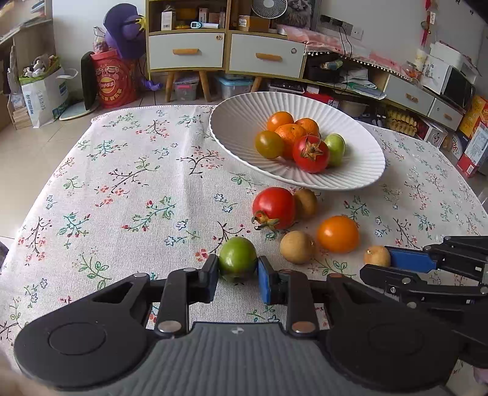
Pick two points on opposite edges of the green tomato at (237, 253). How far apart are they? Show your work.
Real span ≈ 3.1 cm
Opposite edges: (236, 236), (239, 282)
Span in pixels = √((239 − 236)² + (282 − 236)²) = 46 px
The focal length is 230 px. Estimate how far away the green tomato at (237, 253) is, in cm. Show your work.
Distance from the camera = focal length × real span ÷ span in pixels = 230 × 3.1 ÷ 46 = 15.5 cm
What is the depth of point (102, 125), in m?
0.299
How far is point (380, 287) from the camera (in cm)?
14.1
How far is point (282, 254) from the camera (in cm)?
17.2
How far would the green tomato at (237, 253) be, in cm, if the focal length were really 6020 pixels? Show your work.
Distance from the camera = focal length × real span ÷ span in pixels = 6020 × 3.1 ÷ 46 = 405.7 cm
